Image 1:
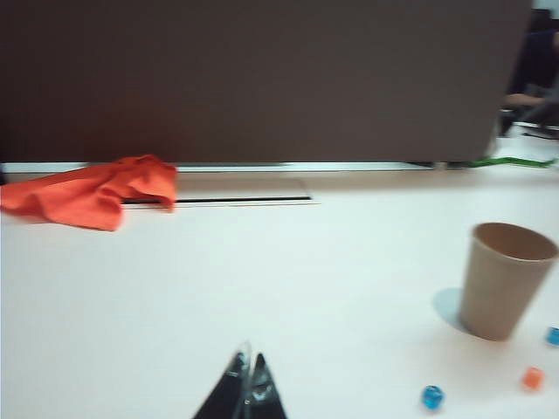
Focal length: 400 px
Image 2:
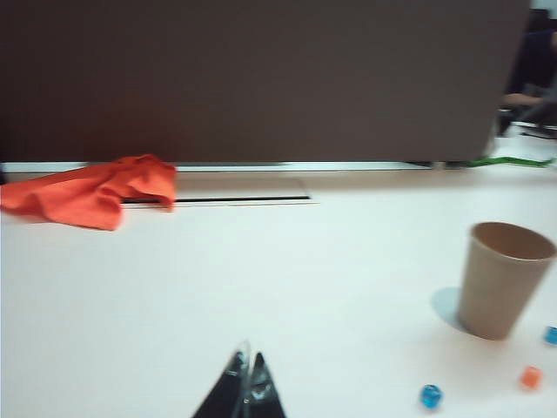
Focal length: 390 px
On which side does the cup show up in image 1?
right
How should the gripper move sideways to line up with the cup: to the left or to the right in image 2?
right
